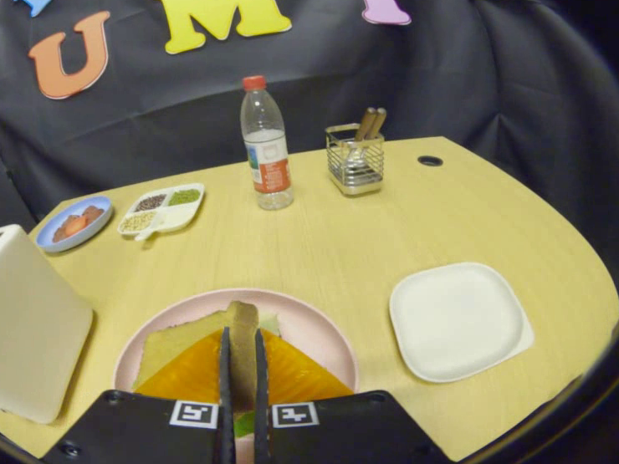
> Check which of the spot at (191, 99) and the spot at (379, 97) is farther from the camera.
the spot at (379, 97)
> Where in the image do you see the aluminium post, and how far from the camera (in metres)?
not in this picture
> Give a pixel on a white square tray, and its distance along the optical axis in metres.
(455, 322), 0.222 m
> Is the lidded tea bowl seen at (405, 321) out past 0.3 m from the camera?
not in frame
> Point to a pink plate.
(321, 328)
